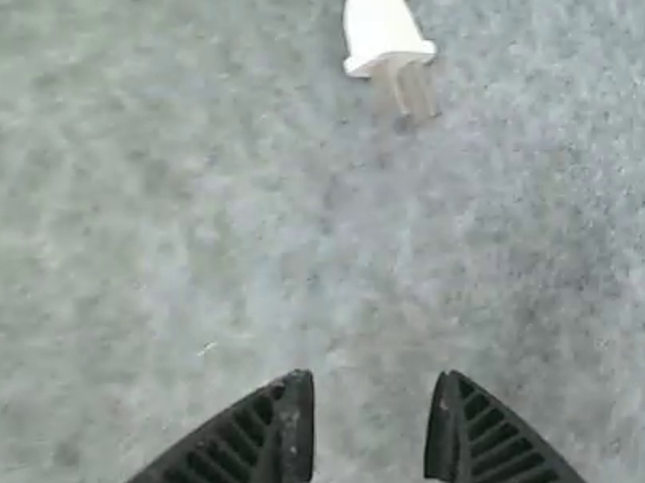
Q1. the camera and the white two-prong plug near (383, 37) more than 30 centimeters apart? (yes/no)
A1. no

Q2. Along the viewing direction, how far away is pixel (386, 269)? Use a full sentence.
A2. From the viewpoint of this photo, pixel (386, 269) is 20.4 centimeters away.

Q3. Is pixel (180, 86) nearer than 30 centimeters to the camera or not? (yes/no)
A3. yes

Q4. Please report the distance between the lens and pixel (584, 202). Use a full sentence.
A4. From the lens, pixel (584, 202) is about 22.2 centimeters away.

Q5. Depth of pixel (341, 409) from the viewer? Use a full sentence.
A5. From the viewpoint of this photo, pixel (341, 409) is 20.1 centimeters away.

